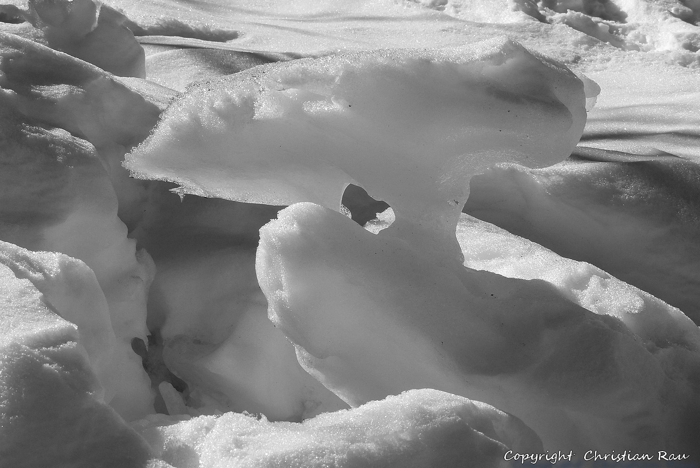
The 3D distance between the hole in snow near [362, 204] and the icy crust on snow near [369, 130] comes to 24 centimeters.
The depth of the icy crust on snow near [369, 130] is 74 centimeters.
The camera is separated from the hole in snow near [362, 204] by 97 centimeters.
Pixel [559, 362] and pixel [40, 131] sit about 46 centimeters from each other.
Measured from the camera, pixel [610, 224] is 91 centimeters away.
